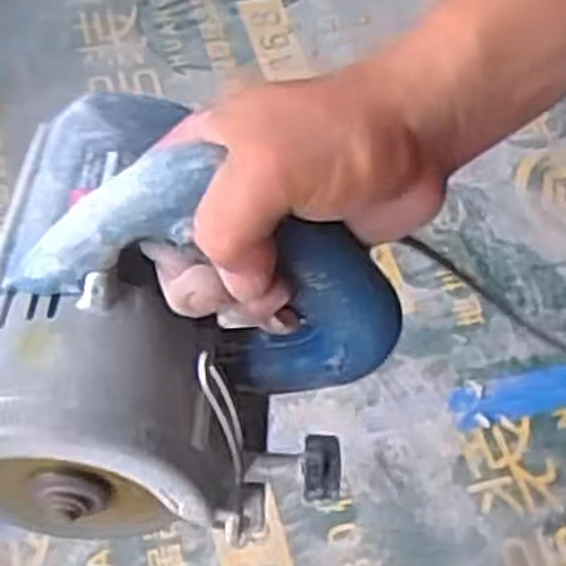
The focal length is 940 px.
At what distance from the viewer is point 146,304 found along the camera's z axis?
14.86 inches

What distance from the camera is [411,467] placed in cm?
97.0

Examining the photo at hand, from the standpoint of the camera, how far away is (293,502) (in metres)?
0.936

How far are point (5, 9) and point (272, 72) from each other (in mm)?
377

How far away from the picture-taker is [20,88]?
119.3cm

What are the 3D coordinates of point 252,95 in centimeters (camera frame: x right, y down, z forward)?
(-1.1, -6.7, 33.0)

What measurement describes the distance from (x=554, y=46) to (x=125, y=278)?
0.605 feet

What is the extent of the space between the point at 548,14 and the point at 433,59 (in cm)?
4.1

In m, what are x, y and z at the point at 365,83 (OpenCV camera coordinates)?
(0.029, -0.070, 0.326)

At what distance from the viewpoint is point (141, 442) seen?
349 millimetres

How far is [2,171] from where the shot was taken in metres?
1.125

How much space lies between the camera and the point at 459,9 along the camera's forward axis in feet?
1.076

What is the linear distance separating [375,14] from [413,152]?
43.96 inches

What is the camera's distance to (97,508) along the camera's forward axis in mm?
385

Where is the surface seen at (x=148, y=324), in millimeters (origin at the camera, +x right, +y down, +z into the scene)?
(-54, 16, 375)

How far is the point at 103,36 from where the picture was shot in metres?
1.249
